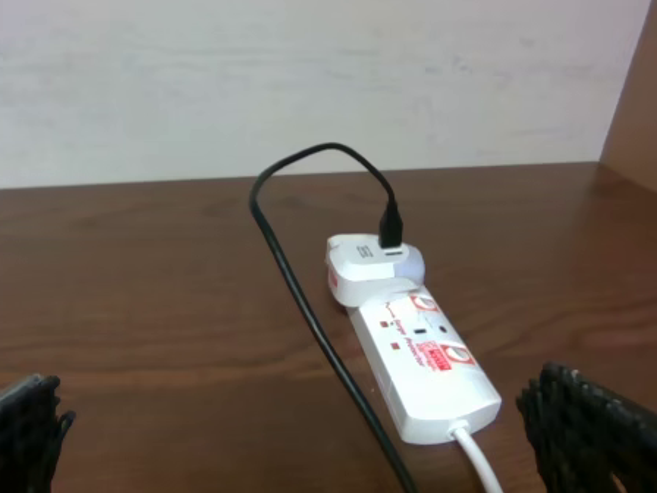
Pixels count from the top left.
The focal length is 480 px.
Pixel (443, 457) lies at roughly 27.7 centimeters from the camera.
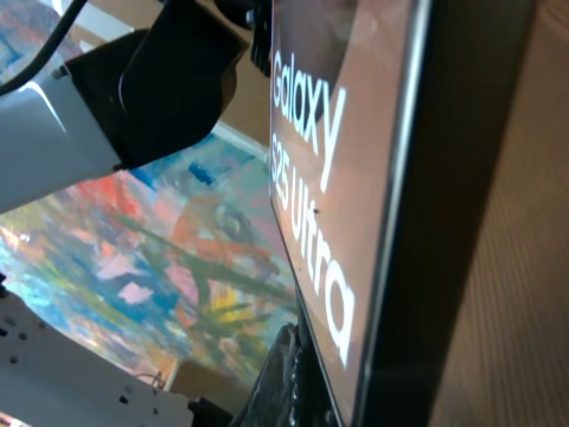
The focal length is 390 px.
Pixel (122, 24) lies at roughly 68.0 centimeters from the camera.
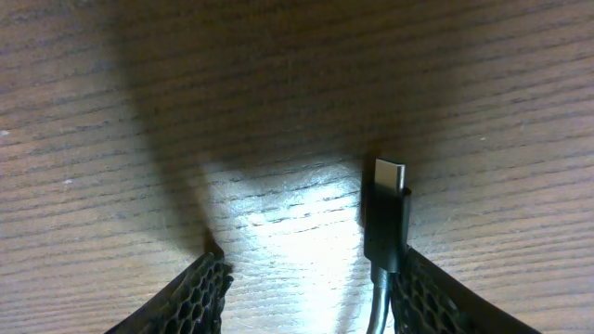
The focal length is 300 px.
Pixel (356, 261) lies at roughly 9.7 centimeters from the camera.
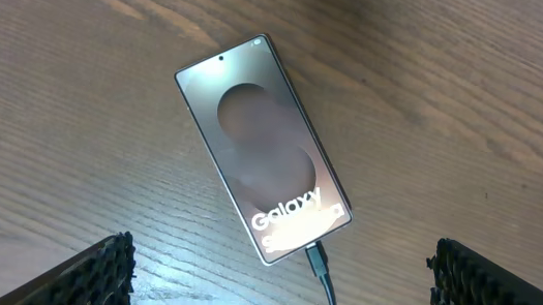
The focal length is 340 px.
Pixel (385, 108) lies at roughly 27.7 centimeters from the camera.
